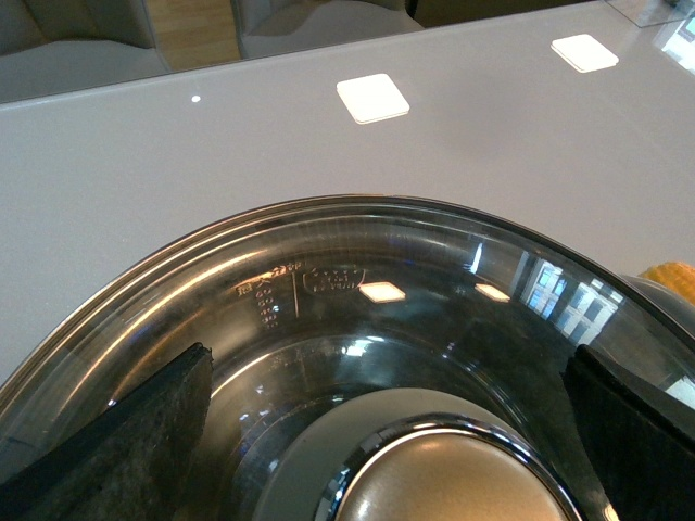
Laterally, the yellow corn cob lies away from the gripper tips by 21.7 cm right.
